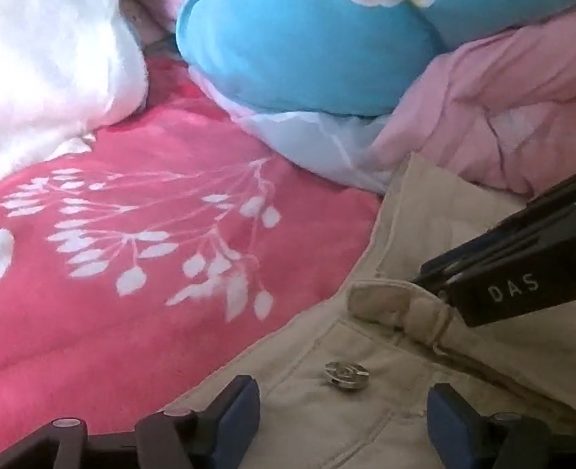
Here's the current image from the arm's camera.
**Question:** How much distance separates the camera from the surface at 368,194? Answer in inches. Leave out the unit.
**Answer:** 13.4

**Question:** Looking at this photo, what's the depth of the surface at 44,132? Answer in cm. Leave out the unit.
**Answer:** 34.8

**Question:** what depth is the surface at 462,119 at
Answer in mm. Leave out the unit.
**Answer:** 327

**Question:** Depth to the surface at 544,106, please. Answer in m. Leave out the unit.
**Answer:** 0.289

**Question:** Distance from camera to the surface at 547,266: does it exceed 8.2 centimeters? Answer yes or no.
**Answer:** Yes

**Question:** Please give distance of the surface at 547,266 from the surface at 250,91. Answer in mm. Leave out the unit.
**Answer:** 283

